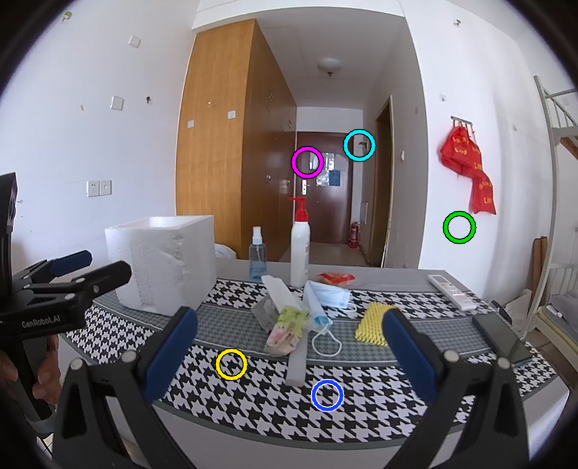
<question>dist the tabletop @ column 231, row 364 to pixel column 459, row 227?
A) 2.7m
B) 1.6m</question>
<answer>B</answer>
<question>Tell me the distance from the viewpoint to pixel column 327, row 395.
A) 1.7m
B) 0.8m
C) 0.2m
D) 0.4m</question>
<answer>C</answer>
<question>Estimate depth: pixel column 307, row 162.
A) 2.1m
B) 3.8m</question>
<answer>B</answer>
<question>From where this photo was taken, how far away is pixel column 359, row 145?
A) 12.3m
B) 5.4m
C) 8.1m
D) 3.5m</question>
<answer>D</answer>
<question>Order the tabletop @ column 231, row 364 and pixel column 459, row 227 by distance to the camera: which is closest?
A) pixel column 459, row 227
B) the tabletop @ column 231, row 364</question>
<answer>B</answer>
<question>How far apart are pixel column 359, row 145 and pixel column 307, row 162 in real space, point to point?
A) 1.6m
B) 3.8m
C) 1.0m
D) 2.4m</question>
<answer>C</answer>
